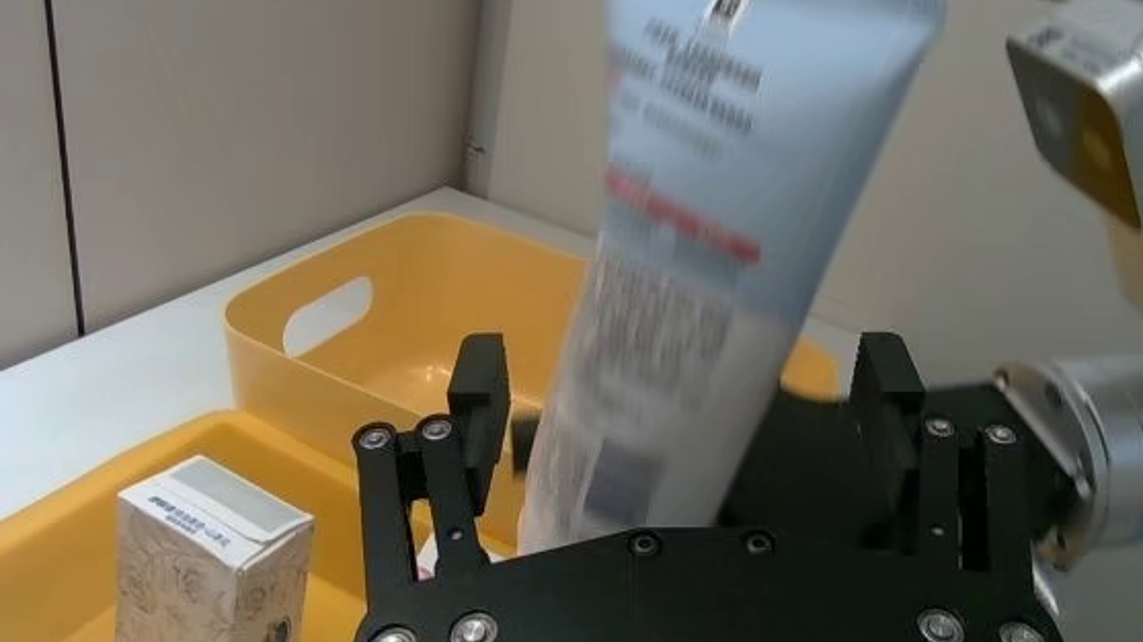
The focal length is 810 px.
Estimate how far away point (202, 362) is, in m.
0.55
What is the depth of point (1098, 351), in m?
0.69
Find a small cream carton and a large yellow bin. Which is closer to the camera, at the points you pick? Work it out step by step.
Small cream carton: pixel (212, 548), depth ≈ 27.8 cm
Large yellow bin: pixel (436, 279), depth ≈ 52.8 cm
Comparison: 27.8 < 52.8
Closer: small cream carton
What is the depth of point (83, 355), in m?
0.52
